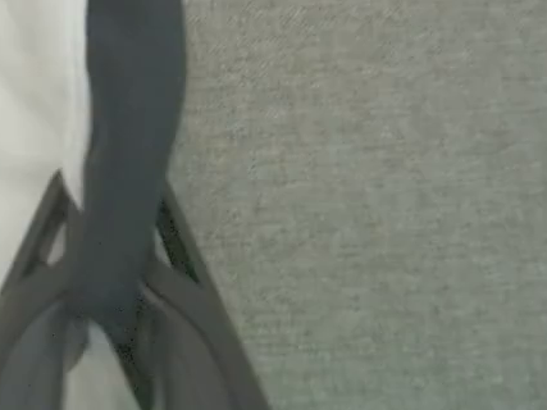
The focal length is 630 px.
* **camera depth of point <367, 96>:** 0.139 metres
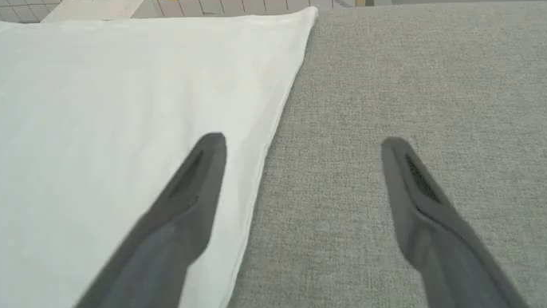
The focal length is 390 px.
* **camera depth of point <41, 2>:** 0.874 metres
